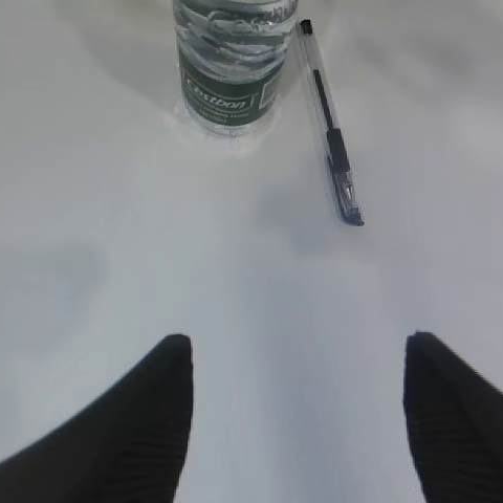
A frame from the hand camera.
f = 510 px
1. to point at the bottle how must the gripper move in left right and up down
Measure in centimetres.
left: 3.0, up: 7.0
2. Looking down the gripper's axis, how far ahead of the tips is the pen, in centimetres? Just the number.
24.0
3. Is the closest approach of the TCP's axis to the pen within 1 cm? Yes or no?
no
4. Approach-axis distance from fingertips to the bottle, please. Measure in centimetres. Just the number.
15.6
